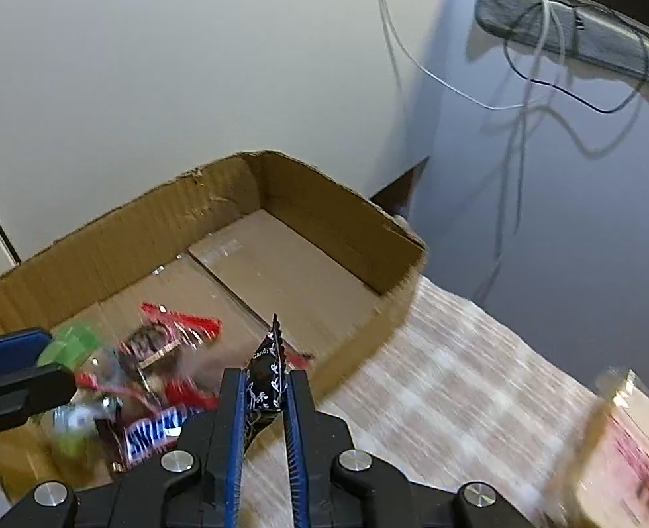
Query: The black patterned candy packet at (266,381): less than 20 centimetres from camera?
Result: Yes
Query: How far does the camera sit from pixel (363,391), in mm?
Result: Close to 238 millimetres.
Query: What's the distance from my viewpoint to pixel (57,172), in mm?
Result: Close to 225 millimetres.
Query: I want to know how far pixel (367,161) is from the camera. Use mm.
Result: Maybe 544 millimetres.
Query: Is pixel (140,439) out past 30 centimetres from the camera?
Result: No
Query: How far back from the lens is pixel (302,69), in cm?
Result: Depth: 36.0 centimetres.
